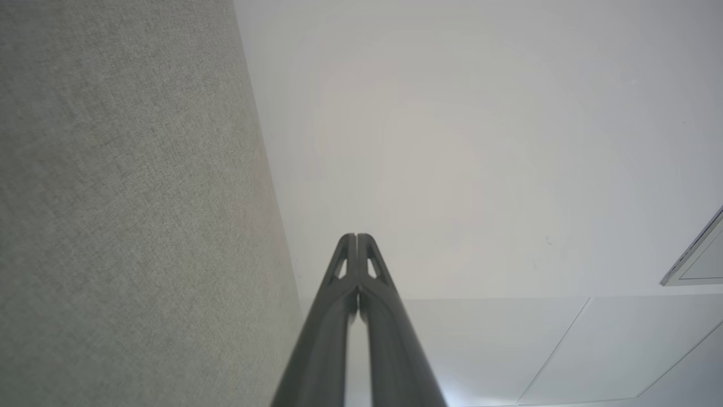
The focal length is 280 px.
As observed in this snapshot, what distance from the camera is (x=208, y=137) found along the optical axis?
230 mm

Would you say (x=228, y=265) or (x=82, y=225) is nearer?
(x=82, y=225)

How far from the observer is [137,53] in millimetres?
160

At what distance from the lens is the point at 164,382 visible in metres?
0.18

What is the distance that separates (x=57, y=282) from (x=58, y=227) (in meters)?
0.03

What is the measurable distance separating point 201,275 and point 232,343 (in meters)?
0.09

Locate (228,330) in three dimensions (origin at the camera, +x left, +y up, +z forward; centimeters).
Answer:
(12.0, -12.3, 25.2)

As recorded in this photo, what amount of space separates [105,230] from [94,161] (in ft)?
0.12

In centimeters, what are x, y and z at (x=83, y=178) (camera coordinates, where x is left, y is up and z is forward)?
(13.3, 0.9, 12.9)

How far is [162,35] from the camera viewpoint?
181 mm

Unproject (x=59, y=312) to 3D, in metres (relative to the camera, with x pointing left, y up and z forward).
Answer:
(0.135, -0.052, 0.118)

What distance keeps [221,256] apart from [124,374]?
0.10 meters

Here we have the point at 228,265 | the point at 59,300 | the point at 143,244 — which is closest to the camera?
the point at 59,300

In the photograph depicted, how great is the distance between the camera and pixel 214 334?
23.1 cm

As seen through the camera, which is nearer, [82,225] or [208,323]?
[82,225]

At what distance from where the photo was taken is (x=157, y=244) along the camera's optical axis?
0.17 m

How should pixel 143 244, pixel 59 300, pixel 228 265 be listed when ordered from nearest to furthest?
1. pixel 59 300
2. pixel 143 244
3. pixel 228 265

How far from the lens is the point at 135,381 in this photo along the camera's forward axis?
0.513ft

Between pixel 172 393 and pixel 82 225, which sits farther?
pixel 172 393

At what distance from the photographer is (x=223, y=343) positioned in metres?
0.24

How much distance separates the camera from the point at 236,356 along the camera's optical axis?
0.26 metres

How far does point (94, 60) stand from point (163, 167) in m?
0.07

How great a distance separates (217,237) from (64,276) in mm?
118
